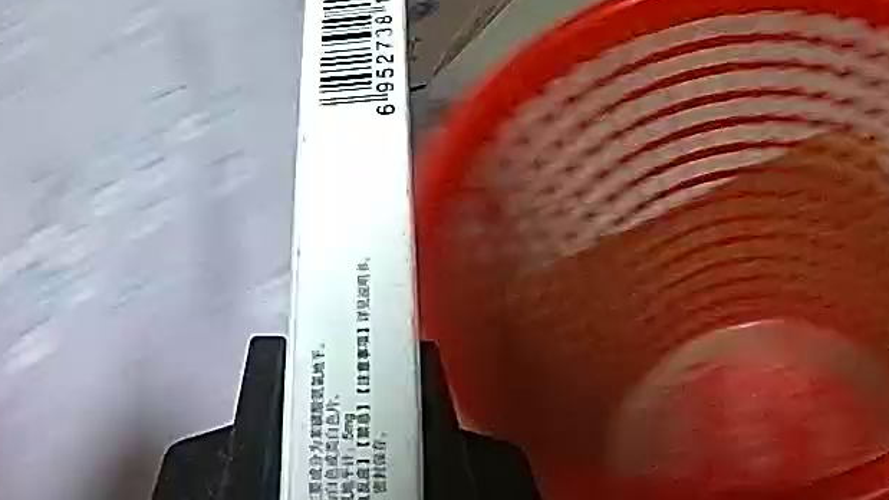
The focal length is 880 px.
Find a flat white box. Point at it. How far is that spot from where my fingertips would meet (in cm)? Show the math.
Where the fingertips would meet: at (337, 378), depth ≈ 12.9 cm
Flat white box: at (349, 278), depth ≈ 10.0 cm
Forward = object depth - fingertip depth = 10.0 - 12.9 = -2.9 cm
Right of the fingertips ≈ 0.1 cm
Down from the fingertips ≈ -2.0 cm
Straight-line distance = √(forward² + right² + down²) = √((-2.9)² + 0.1² + (-2.0)²) = 3.5 cm
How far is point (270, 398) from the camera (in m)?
0.101
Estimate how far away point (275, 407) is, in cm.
10.0
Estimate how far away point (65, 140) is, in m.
0.491
